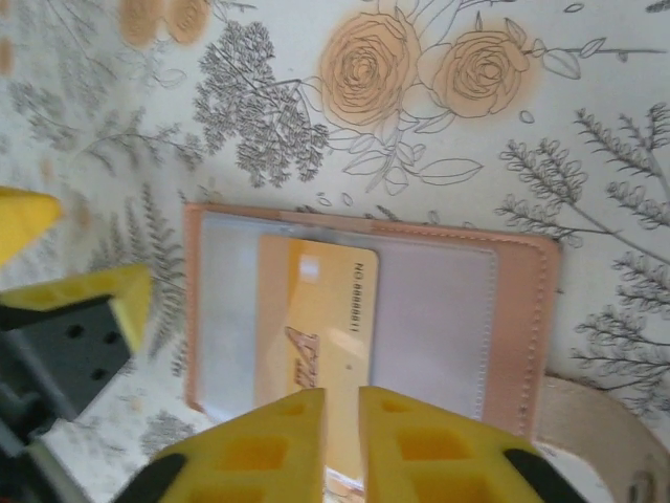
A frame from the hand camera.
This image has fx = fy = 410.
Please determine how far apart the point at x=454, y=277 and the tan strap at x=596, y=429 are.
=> About 0.057 meters.
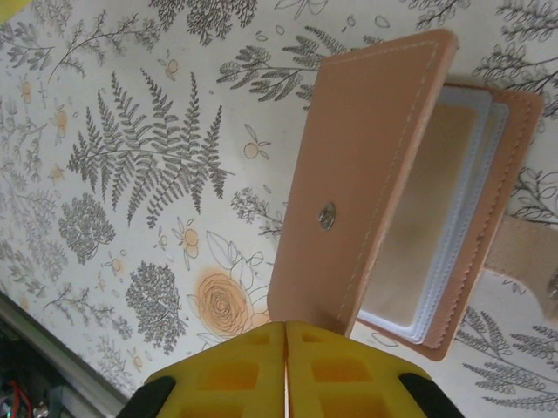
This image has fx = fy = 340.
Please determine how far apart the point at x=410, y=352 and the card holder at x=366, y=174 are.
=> About 0.095 meters.
